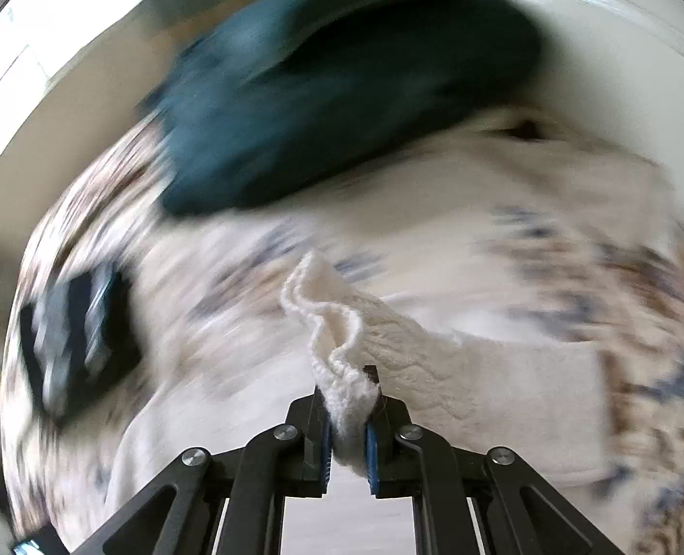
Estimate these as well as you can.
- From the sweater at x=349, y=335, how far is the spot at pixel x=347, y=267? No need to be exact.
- 24 cm
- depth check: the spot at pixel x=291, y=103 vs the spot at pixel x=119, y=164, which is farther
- the spot at pixel x=119, y=164
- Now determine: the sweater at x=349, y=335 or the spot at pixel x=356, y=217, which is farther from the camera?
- the spot at pixel x=356, y=217
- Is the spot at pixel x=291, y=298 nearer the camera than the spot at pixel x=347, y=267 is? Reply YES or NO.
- YES
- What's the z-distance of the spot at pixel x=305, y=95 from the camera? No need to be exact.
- 34 cm
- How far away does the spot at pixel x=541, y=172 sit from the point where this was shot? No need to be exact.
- 38 cm
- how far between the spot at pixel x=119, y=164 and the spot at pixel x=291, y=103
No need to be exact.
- 64 cm
